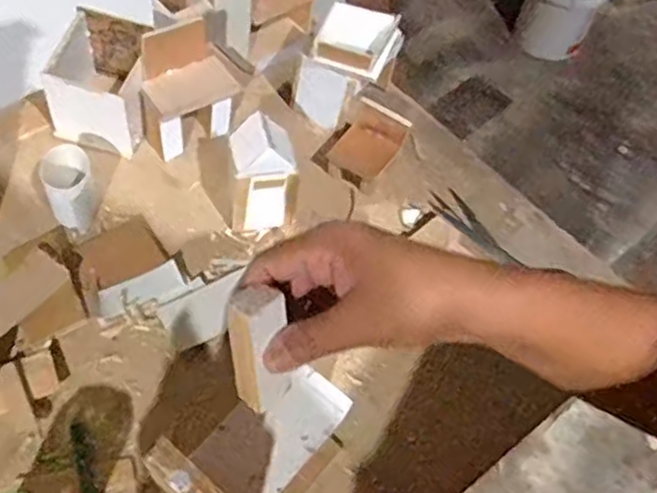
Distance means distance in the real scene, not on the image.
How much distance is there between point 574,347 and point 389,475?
0.663ft

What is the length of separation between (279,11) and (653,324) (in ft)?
1.444

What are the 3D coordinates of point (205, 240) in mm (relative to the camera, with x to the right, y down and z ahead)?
(-105, -5, 575)

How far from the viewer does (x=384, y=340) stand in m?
0.354

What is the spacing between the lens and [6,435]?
46.4 centimetres

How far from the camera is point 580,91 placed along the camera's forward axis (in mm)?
1877

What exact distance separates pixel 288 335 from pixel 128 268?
251mm

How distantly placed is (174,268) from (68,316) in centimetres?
9.3

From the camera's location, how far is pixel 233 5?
638 mm

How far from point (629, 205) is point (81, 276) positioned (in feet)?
4.604

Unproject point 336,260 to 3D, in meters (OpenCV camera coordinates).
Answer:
(0.003, 0.007, 0.354)

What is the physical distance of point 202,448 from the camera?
414 millimetres

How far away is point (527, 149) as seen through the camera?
5.611ft

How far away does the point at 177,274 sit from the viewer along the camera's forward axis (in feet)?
1.792

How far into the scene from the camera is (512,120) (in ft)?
5.665

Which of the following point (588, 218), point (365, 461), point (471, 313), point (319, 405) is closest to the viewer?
point (471, 313)

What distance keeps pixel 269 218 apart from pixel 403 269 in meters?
0.255

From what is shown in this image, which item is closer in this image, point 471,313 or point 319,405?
point 471,313

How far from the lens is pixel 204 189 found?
611 mm

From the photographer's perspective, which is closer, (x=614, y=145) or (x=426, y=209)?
(x=426, y=209)

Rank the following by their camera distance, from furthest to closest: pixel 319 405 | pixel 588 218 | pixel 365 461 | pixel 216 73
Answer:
pixel 588 218 → pixel 216 73 → pixel 365 461 → pixel 319 405

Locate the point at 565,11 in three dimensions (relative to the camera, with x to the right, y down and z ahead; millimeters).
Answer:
(596, -604, 1845)

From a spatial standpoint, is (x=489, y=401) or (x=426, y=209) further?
(x=426, y=209)
